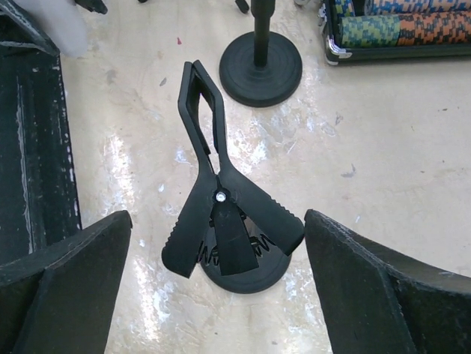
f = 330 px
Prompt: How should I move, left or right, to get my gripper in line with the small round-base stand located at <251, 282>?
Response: right

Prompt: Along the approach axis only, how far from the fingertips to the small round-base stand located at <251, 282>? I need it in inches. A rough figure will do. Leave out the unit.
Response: 3

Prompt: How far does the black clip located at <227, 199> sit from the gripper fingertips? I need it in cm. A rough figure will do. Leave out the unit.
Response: 4

